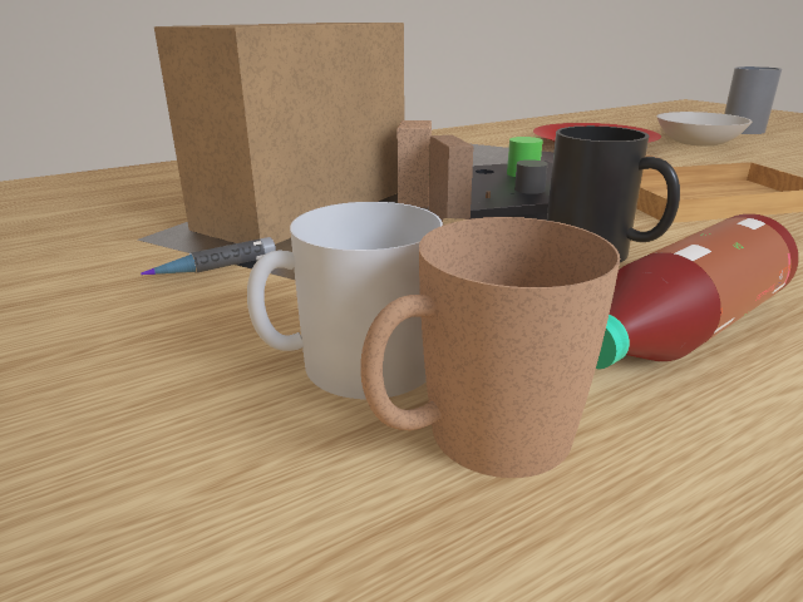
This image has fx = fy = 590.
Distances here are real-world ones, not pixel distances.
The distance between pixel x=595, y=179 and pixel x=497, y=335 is 30 centimetres.
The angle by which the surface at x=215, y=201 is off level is 90°.
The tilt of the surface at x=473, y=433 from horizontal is 84°.
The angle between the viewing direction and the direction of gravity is 64°.
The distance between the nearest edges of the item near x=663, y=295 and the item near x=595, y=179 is 3 centimetres.
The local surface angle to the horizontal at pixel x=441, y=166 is 90°.
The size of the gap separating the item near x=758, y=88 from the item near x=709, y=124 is 6 centimetres.
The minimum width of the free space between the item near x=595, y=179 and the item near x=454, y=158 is 9 centimetres.
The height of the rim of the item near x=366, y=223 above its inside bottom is 9 centimetres.
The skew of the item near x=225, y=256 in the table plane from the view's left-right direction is 33°.
